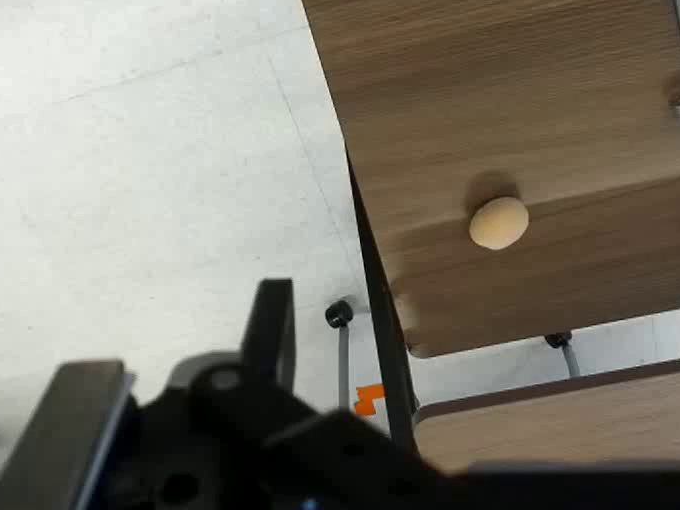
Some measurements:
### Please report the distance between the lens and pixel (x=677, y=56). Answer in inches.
22.9in

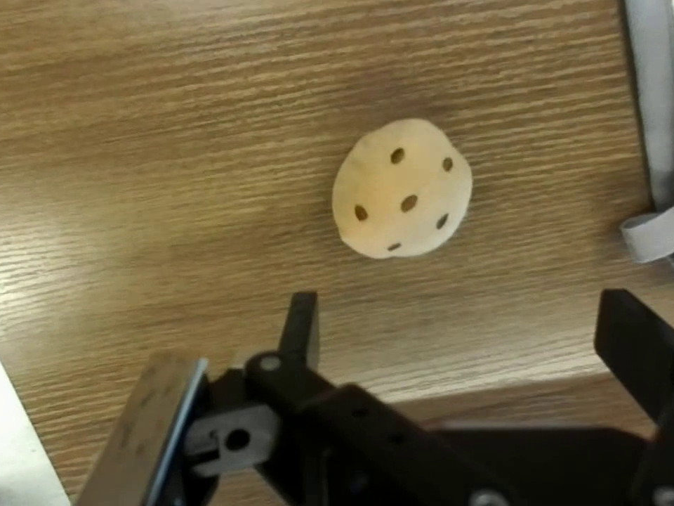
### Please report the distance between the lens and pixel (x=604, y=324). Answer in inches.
6.0in

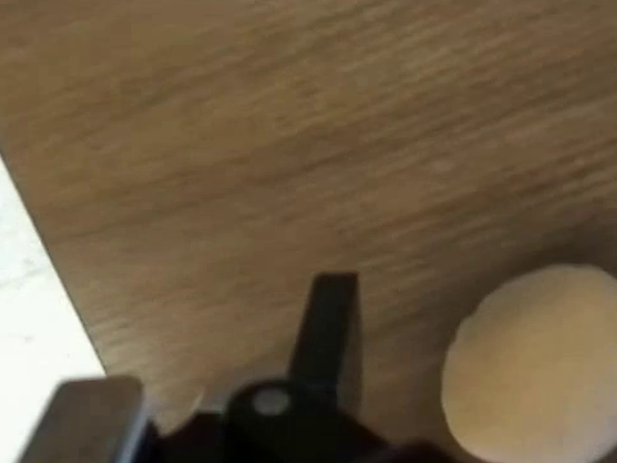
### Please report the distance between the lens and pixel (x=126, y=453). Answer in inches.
4.3in

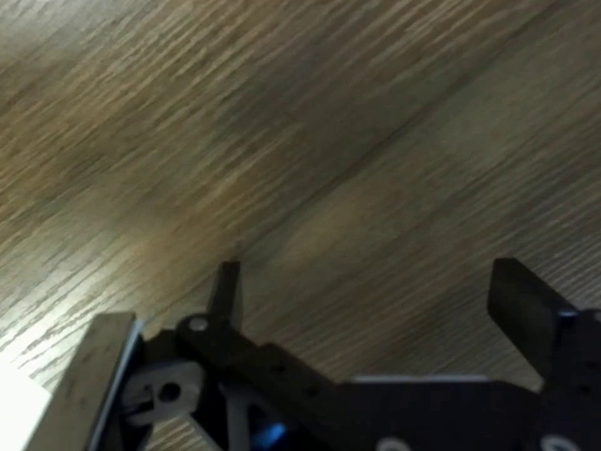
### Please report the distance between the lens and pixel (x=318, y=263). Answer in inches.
6.8in

